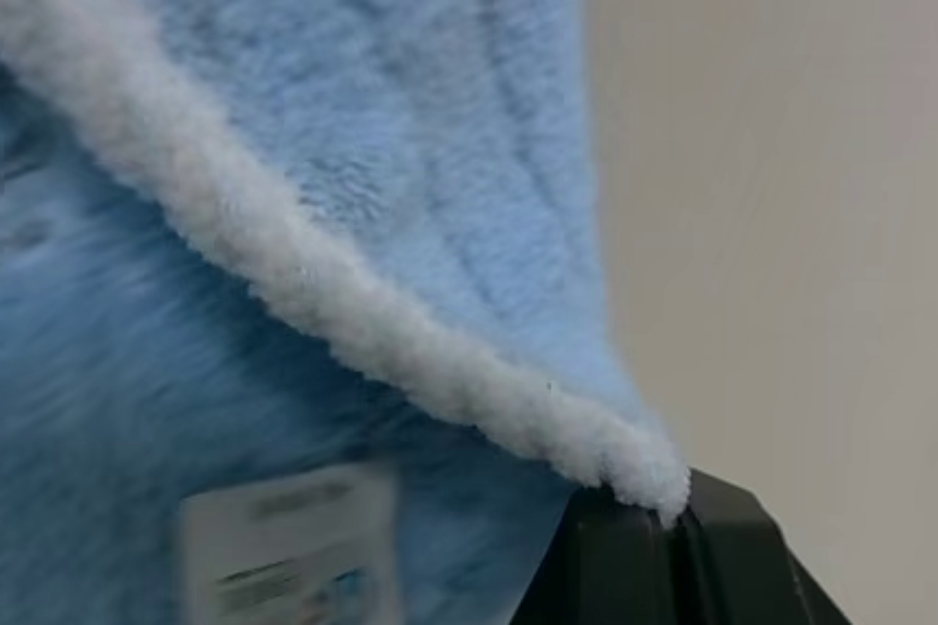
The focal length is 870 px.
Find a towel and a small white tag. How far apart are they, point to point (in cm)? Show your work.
Towel: at (206, 252), depth ~ 6.8 cm
Small white tag: at (289, 558), depth ~ 8.1 cm
Offset in the image plane ~ 2.7 cm
Depth offset = 8.1 - 6.8 = 1.3 cm
Straight-line distance = sqrt(offset in the image plane**2 + depth offset**2) = sqrt(2.7**2 + 1.3**2) = 3.0 cm
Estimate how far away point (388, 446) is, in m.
0.082
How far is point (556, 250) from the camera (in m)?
0.098
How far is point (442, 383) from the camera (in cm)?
7.8
